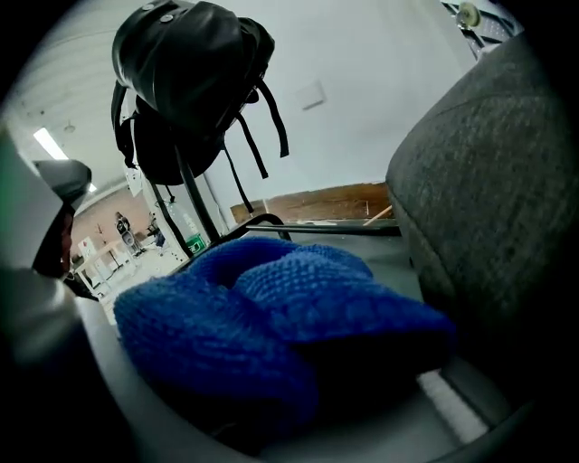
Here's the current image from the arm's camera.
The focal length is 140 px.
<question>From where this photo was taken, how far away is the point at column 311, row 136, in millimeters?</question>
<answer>Maybe 472mm.</answer>
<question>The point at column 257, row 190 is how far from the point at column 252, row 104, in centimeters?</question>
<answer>I get 45.0cm.</answer>
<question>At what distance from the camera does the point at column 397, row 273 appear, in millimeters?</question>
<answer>The camera is 256mm from the point at column 397, row 273.</answer>
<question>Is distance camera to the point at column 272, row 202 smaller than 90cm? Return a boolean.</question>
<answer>True</answer>
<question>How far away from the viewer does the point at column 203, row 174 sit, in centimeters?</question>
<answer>93.5cm from the camera.</answer>
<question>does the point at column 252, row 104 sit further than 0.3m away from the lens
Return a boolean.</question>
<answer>True</answer>
